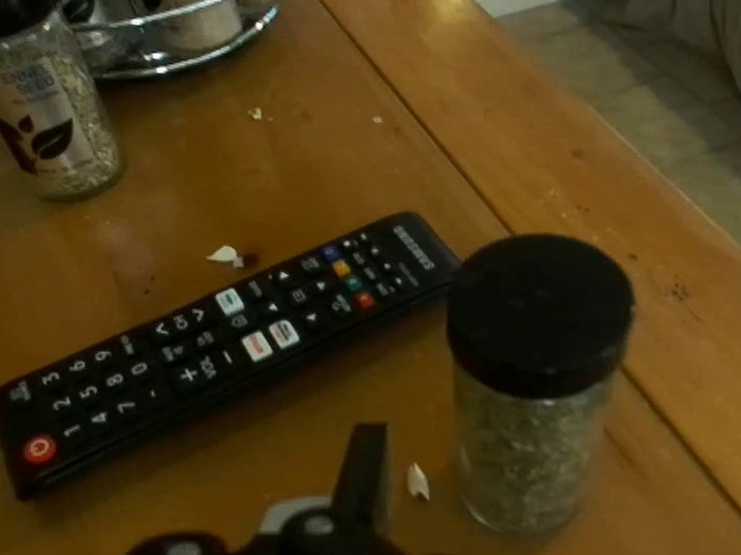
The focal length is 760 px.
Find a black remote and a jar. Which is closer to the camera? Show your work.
Black remote: at (224, 351), depth ≈ 25.3 cm
Jar: at (528, 437), depth ≈ 18.7 cm
Compare the depths: 18.7 < 25.3
Closer: jar
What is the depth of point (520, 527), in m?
0.230
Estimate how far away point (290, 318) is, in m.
0.264
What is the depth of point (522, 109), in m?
0.375
